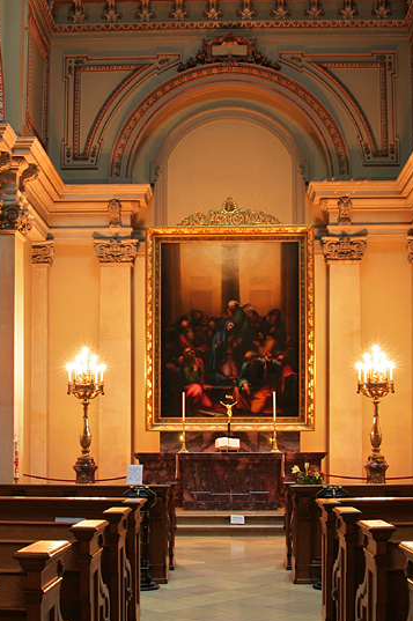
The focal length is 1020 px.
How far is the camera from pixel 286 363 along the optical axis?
18.2 metres

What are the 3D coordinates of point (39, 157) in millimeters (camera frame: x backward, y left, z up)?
(-15316, 2518, 2306)

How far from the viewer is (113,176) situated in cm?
1854

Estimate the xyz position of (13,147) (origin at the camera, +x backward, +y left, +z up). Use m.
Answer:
(-14.31, 2.73, 2.30)

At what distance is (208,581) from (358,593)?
480cm

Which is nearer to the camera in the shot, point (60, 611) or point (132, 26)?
point (60, 611)

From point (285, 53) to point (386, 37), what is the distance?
189 cm

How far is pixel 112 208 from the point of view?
17.9 metres

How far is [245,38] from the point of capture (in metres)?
18.5

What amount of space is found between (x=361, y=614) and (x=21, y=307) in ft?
33.8

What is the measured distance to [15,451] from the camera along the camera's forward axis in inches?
602

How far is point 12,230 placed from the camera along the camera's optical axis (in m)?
14.5

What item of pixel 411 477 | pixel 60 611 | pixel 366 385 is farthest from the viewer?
pixel 411 477

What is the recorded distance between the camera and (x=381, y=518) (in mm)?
7167

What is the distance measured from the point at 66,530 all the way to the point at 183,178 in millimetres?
13131

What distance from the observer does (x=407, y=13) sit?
18298 millimetres

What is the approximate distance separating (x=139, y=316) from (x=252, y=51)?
528cm

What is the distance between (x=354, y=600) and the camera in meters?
7.22

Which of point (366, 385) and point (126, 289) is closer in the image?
point (366, 385)

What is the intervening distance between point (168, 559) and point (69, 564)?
6366mm

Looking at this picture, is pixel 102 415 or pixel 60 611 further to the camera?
pixel 102 415

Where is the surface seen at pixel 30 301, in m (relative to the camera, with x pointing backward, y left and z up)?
(-18.04, 3.10, 0.17)

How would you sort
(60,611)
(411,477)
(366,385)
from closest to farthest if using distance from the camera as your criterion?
(60,611), (366,385), (411,477)
